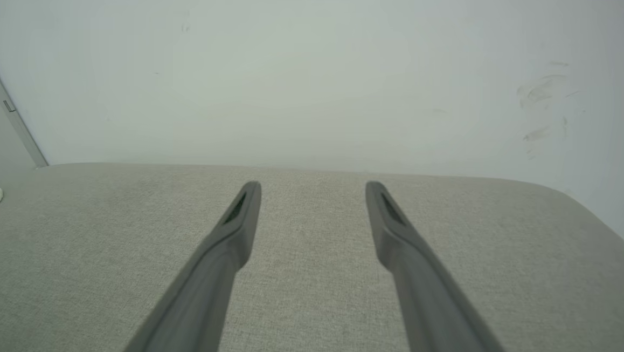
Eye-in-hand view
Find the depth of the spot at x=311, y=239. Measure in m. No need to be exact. 0.31 m.
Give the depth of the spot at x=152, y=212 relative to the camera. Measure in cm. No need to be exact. 37 cm.
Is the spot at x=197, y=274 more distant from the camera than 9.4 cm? No.
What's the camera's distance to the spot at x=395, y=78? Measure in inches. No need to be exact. 21 in.
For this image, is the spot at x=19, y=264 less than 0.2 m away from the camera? No.
